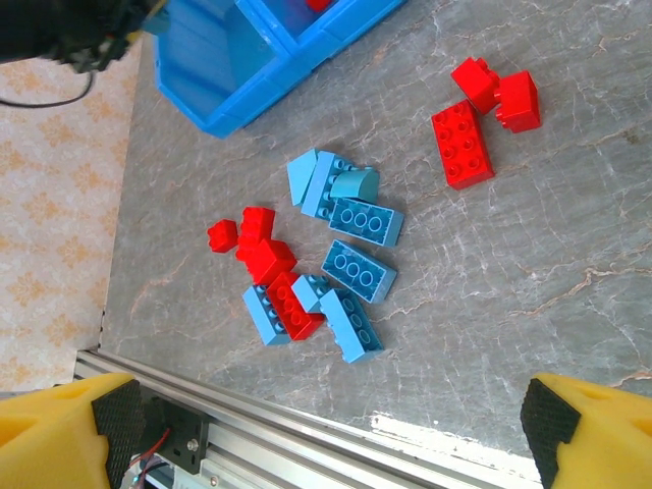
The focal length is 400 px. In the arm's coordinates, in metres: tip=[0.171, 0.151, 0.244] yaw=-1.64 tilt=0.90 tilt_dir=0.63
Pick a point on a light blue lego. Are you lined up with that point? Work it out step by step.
Light blue lego: at (351, 267)
Going straight down, the gripper lands at: (547, 342)
Error right in the picture: about -0.149 m
Error up in the picture: about 0.063 m
Picture right, in the arm's axes = (cos(yaw), sin(yaw)) = (cos(-1.64), sin(-1.64)) = (-0.069, -0.998)
Picture up, in the arm's axes = (-sin(yaw), cos(yaw)) = (0.998, -0.069)
Move = error right * picture right + error up * picture up = -0.149 * (-0.069, -0.998) + 0.063 * (0.998, -0.069) = (0.073, 0.144) m
Target = tip + move = (0.171, 0.151) + (0.073, 0.144) = (0.244, 0.295) m
Length of the move = sqrt(0.073^2 + 0.144^2) = 0.161 m
Lined up (within 0.02 m)? 0.161 >= 0.02, so no
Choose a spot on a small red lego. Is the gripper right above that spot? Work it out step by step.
Small red lego: at (222, 234)
Going straight down, the gripper lands at: (547, 342)
Error right in the picture: about -0.337 m
Error up in the picture: about 0.117 m
Picture right, in the arm's axes = (cos(yaw), sin(yaw)) = (cos(-1.64), sin(-1.64)) = (-0.069, -0.998)
Picture up, in the arm's axes = (-sin(yaw), cos(yaw)) = (0.998, -0.069)
Move = error right * picture right + error up * picture up = -0.337 * (-0.069, -0.998) + 0.117 * (0.998, -0.069) = (0.140, 0.328) m
Target = tip + move = (0.171, 0.151) + (0.140, 0.328) = (0.311, 0.479) m
Length of the move = sqrt(0.140^2 + 0.328^2) = 0.357 m
Lined up (within 0.02 m)? 0.357 >= 0.02, so no
